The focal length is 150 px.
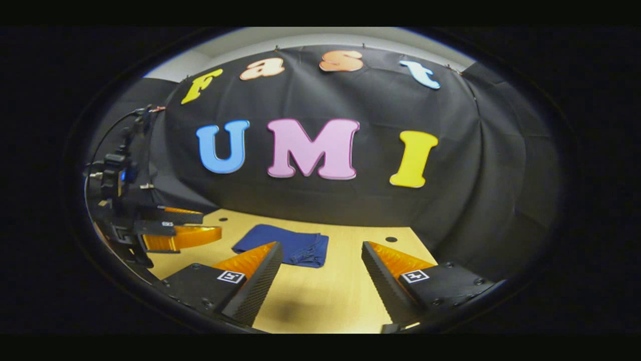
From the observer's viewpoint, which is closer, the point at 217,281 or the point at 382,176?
the point at 217,281

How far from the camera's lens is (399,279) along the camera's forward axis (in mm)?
70

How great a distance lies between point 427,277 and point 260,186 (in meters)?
0.671

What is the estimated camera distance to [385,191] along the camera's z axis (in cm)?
57.8

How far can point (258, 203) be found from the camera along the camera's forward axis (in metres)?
0.687

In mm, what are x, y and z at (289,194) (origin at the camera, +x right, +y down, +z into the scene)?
(-135, 8, 639)

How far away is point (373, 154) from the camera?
0.508 metres

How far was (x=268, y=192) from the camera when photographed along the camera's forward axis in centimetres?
64.6

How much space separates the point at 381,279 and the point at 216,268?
0.117m

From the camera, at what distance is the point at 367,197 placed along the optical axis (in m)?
0.602

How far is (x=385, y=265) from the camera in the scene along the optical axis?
0.304 feet

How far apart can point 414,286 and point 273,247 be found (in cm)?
12.8

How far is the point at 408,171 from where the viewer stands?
51.8cm

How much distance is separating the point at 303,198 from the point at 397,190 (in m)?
0.401

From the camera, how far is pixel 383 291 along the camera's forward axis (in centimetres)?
7.6

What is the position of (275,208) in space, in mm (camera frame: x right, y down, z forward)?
(-213, 86, 691)

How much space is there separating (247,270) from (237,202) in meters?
0.726

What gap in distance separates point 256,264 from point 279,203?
593 millimetres

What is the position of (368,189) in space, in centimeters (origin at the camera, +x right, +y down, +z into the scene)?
(18.8, -1.5, 58.2)
